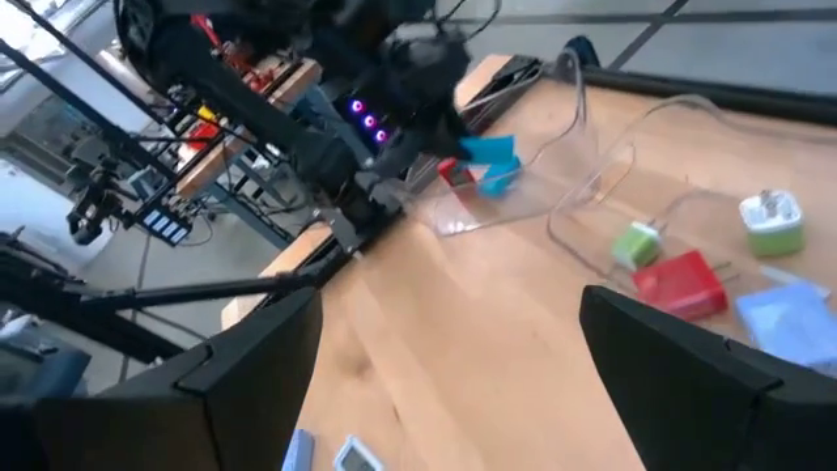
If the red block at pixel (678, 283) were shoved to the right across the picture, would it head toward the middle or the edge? The edge
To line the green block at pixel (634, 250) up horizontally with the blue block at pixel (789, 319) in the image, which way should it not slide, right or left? Left
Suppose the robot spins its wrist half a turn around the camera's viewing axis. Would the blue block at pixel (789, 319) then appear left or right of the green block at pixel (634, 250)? Left
